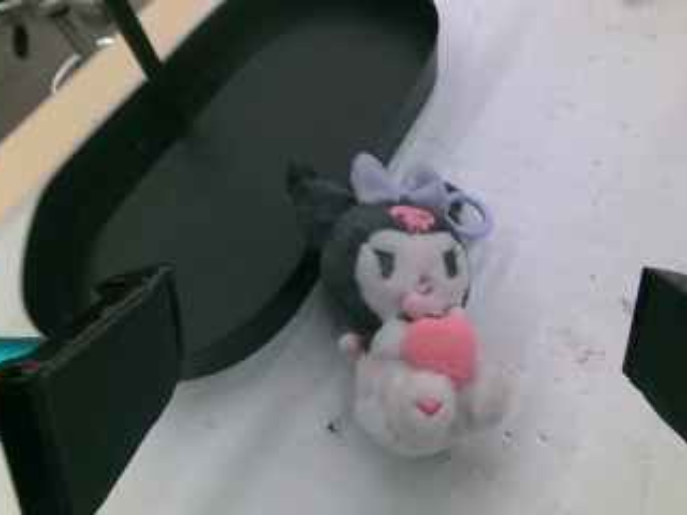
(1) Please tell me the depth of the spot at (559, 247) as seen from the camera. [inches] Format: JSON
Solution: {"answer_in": 9.0}
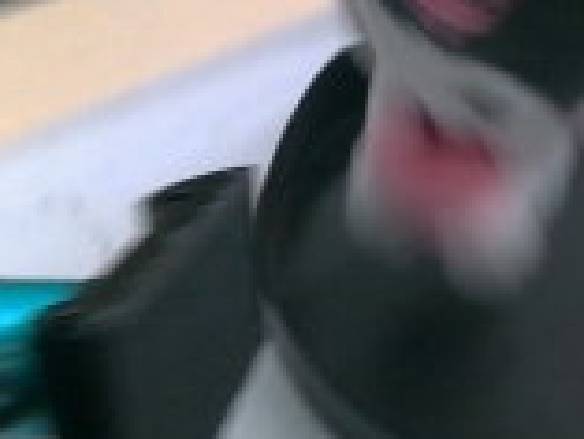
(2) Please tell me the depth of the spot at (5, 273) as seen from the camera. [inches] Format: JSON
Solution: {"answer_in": 9.5}
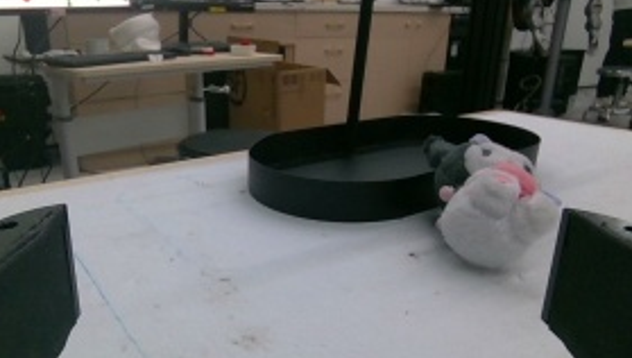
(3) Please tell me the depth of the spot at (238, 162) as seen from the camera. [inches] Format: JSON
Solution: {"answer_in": 18.7}
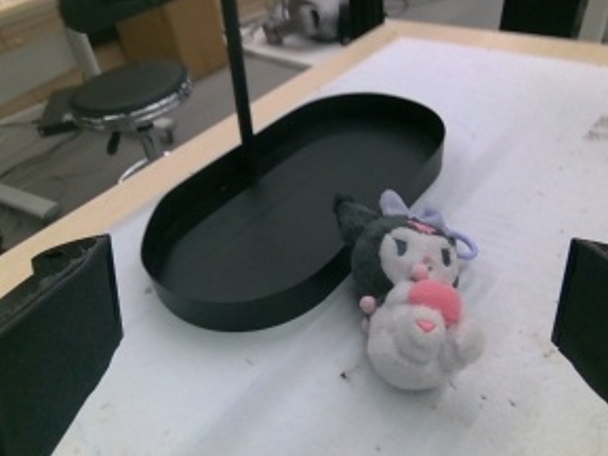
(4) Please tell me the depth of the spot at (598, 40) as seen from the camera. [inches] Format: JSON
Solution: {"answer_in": 71.9}
